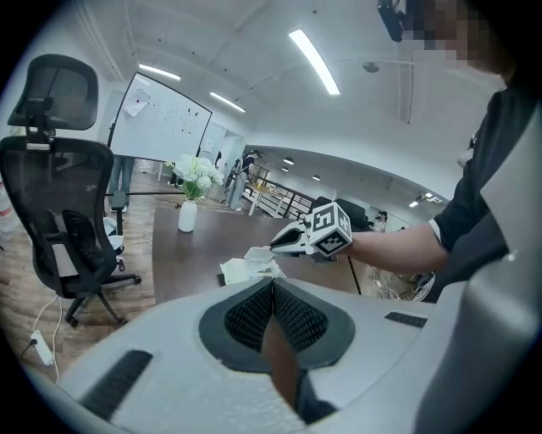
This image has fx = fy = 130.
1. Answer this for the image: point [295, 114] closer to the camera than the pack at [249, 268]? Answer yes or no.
no
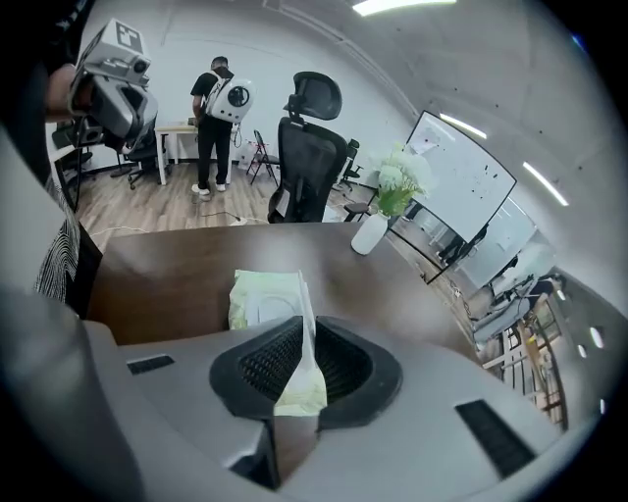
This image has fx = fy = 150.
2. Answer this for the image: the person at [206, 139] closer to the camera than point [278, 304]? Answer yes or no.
no
